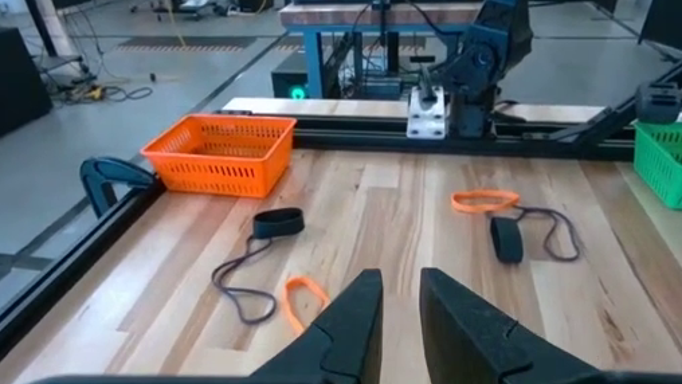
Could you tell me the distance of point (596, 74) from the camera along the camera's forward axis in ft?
10.285

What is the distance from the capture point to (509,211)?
17.79 inches

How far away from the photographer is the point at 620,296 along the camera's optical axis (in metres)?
0.342

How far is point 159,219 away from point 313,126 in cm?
25.7

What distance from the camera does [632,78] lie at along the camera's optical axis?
9.895ft

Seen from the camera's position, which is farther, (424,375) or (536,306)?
(536,306)

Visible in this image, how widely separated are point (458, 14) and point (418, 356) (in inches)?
53.54

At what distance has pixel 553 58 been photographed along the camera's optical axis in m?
3.488

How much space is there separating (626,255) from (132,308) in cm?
44.1

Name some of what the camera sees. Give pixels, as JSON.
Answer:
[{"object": "black band", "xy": [278, 222]}, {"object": "orange band", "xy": [305, 300]}]

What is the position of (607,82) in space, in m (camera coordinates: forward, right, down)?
(2.995, 1.884, -0.774)

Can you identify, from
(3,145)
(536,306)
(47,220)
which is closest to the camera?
(536,306)

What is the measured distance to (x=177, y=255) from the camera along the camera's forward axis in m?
0.428

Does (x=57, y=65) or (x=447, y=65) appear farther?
(x=57, y=65)

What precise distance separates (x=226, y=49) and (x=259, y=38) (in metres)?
0.471

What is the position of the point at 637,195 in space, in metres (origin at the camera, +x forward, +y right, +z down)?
(0.461, 0.328, 0.003)

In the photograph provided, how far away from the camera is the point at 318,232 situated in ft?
1.462

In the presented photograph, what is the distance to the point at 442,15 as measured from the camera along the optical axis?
144.1 cm
